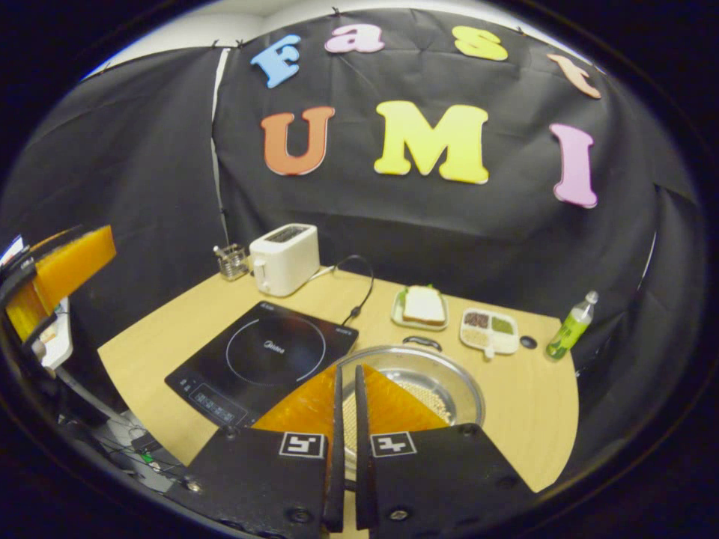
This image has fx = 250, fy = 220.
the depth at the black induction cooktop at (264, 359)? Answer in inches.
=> approx. 14.9 inches
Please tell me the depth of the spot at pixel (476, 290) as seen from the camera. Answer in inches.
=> approx. 30.4 inches
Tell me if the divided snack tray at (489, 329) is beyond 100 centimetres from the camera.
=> no
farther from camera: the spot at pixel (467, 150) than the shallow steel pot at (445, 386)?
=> yes
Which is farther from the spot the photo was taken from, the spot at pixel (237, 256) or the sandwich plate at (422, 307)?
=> the spot at pixel (237, 256)
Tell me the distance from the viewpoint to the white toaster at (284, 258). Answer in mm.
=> approx. 604 millimetres
